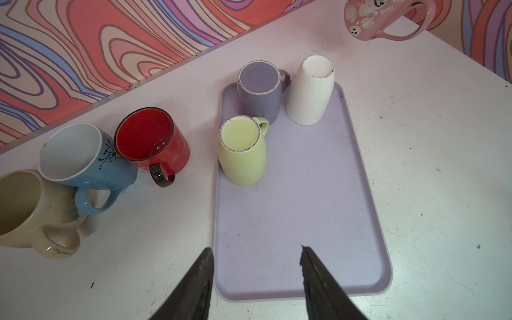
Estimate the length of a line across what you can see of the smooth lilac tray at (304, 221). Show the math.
Actual size ≈ 27.5 cm
Edges: (215, 196), (370, 188)
Apparent size = sqrt((370 - 215)^2 + (196 - 188)^2) = 155 px
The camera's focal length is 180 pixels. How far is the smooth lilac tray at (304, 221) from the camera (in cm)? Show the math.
Depth = focal length * actual size / apparent size = 180 * 27.5 / 155 = 31.9 cm
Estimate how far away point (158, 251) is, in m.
0.288
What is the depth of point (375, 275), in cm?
27.1
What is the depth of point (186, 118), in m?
0.385
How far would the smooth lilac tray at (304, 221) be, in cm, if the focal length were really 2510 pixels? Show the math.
Depth = focal length * actual size / apparent size = 2510 * 27.5 / 155 = 445.3 cm
